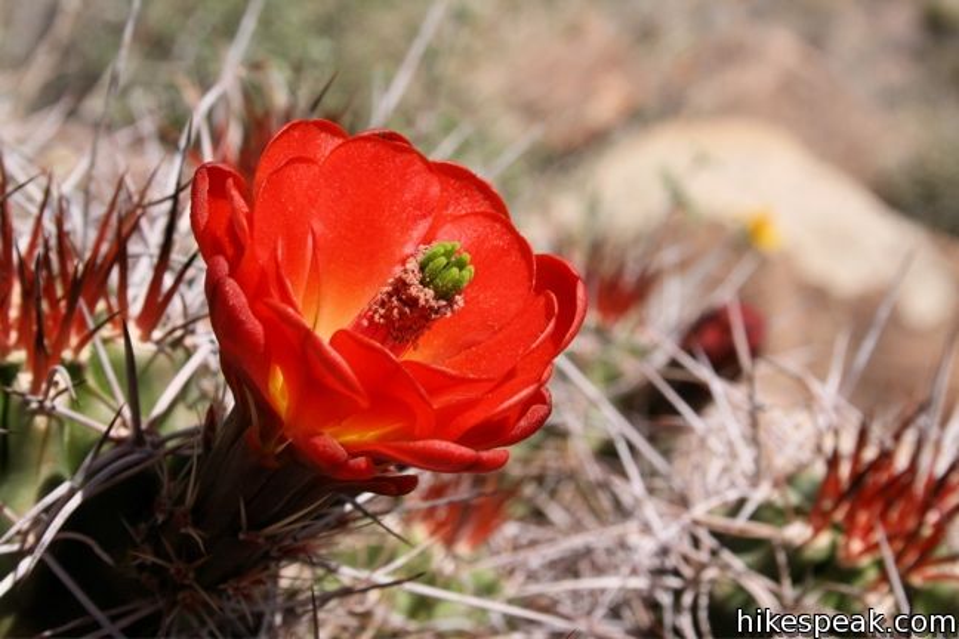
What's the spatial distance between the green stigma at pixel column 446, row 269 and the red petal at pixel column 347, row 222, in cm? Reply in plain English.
As the crow flies, the green stigma at pixel column 446, row 269 to the red petal at pixel column 347, row 222 is 1.6 centimetres.
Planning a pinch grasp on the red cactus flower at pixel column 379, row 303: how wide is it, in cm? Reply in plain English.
From the image, the width of the red cactus flower at pixel column 379, row 303 is estimated at 4.9 centimetres.
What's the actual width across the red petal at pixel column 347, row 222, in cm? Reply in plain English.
The width across the red petal at pixel column 347, row 222 works out to 1.8 centimetres.
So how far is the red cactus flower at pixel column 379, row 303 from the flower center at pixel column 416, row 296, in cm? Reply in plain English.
The segment joining the red cactus flower at pixel column 379, row 303 and the flower center at pixel column 416, row 296 has a length of 0.7 centimetres.
